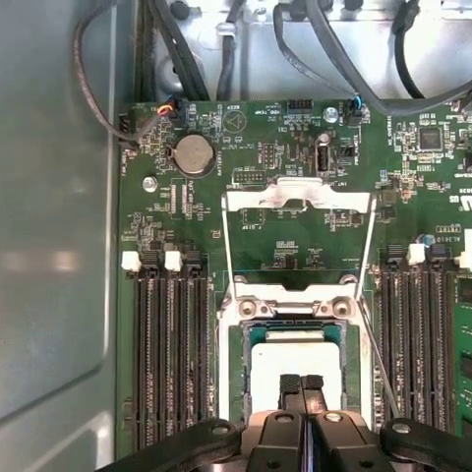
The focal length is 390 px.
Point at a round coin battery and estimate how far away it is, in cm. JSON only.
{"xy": [195, 153], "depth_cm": 19.8}
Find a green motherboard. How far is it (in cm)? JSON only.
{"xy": [302, 226], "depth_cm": 20.1}
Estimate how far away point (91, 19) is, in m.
0.172
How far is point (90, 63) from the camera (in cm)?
17.9
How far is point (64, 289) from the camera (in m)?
0.158
